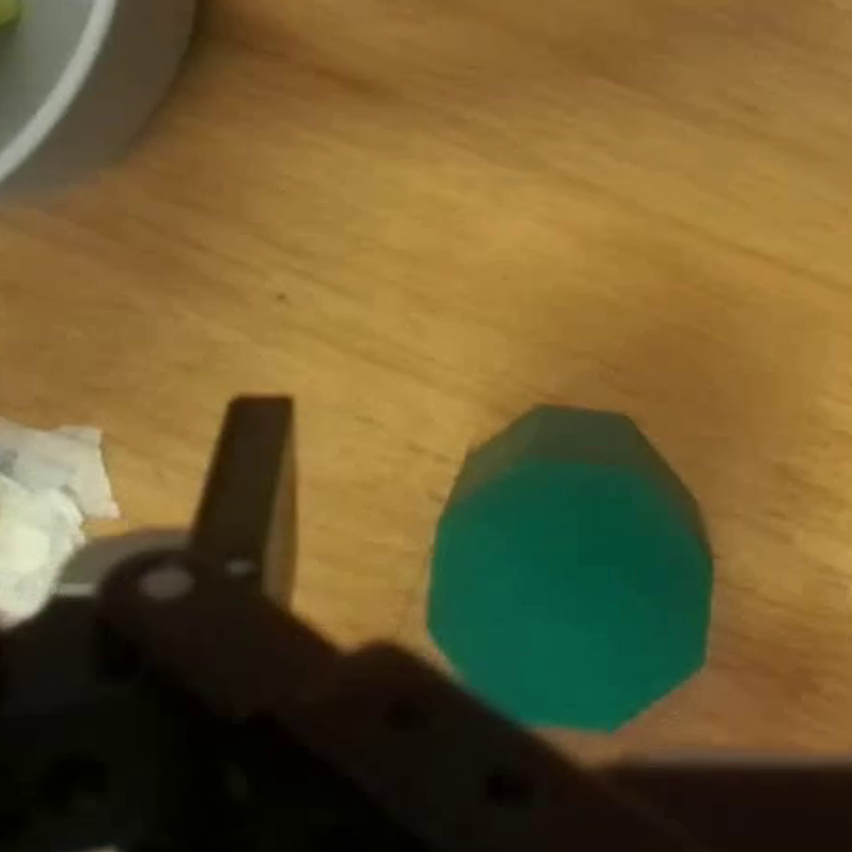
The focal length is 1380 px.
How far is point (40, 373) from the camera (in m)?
0.231
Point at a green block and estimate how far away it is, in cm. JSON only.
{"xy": [568, 559], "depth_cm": 18.1}
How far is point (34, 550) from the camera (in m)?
0.233
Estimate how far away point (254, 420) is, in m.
0.147
